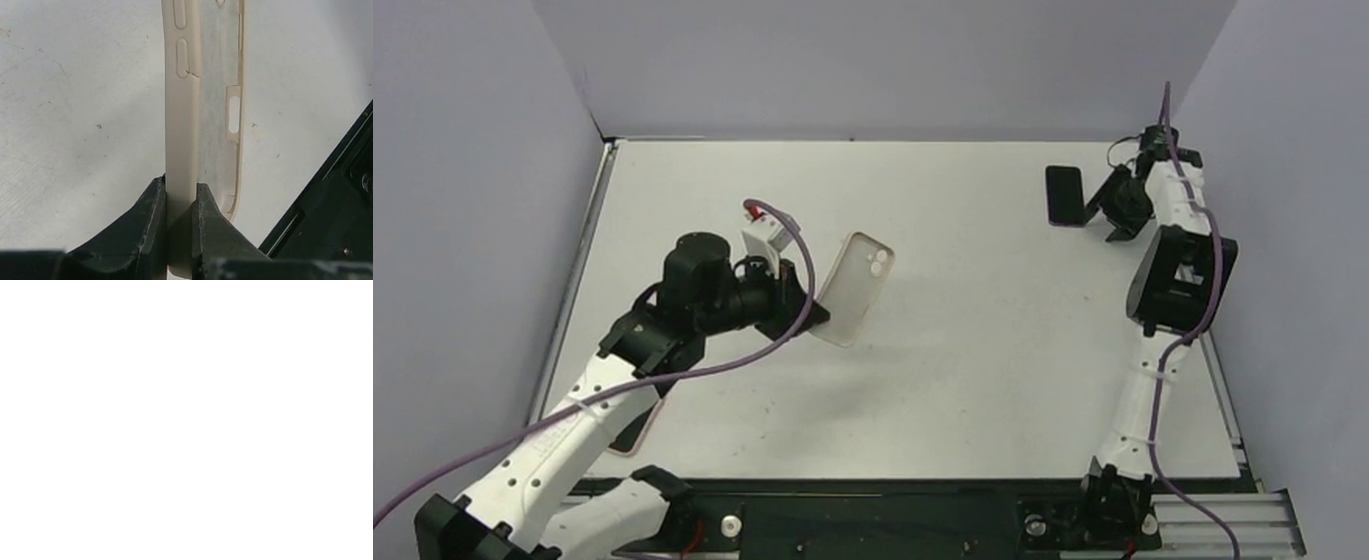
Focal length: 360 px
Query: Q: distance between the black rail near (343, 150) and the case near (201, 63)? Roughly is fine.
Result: ~45 cm
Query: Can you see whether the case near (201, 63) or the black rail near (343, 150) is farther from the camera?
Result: the black rail
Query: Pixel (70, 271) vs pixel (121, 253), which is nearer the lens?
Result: pixel (70, 271)
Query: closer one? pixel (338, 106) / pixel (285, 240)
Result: pixel (285, 240)
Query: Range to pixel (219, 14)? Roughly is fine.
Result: ~16 cm
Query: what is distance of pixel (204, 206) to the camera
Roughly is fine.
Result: ~11 cm
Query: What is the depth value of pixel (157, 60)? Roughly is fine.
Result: ~41 cm
